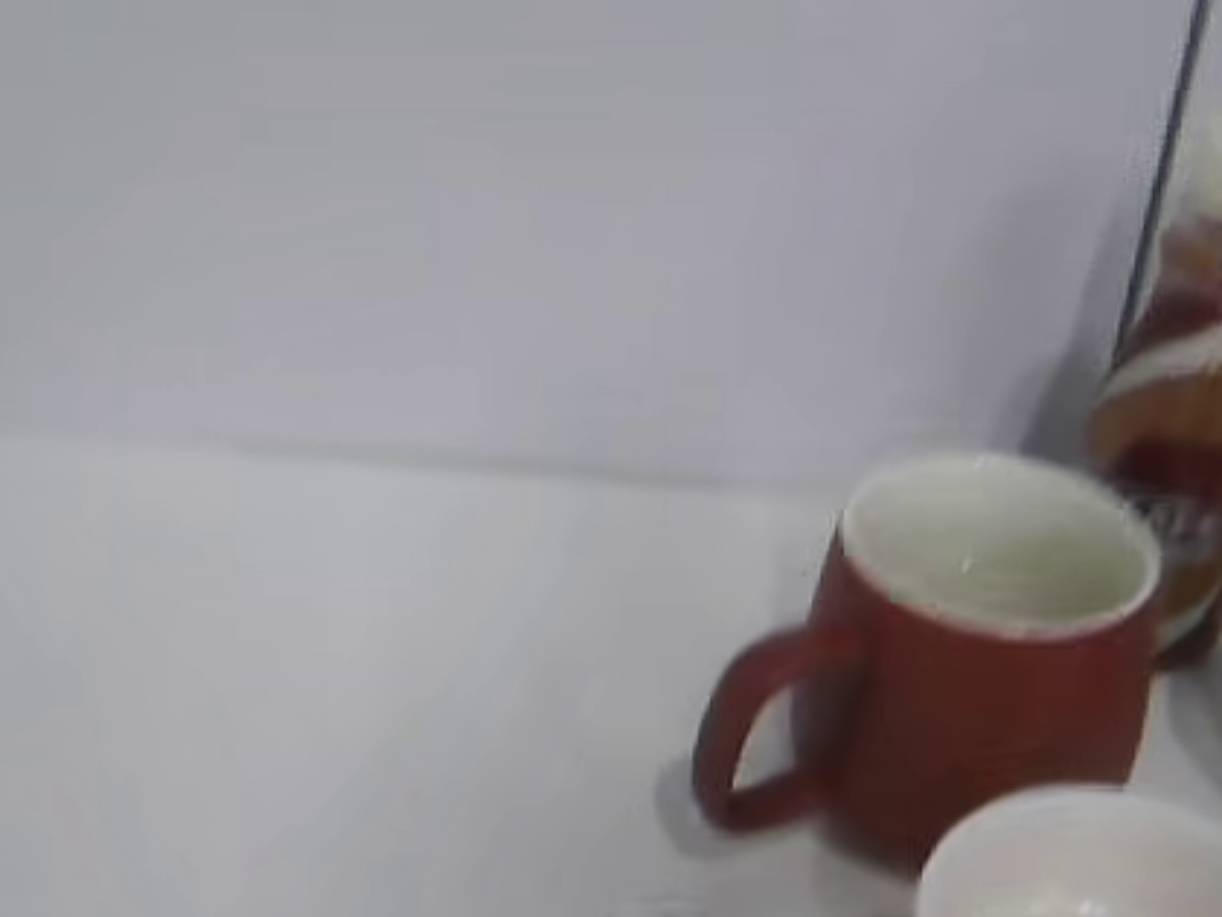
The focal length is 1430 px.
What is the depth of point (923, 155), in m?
0.449
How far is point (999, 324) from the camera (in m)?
0.481
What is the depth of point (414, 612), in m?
0.426
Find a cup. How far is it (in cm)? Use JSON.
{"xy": [967, 665], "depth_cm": 31.4}
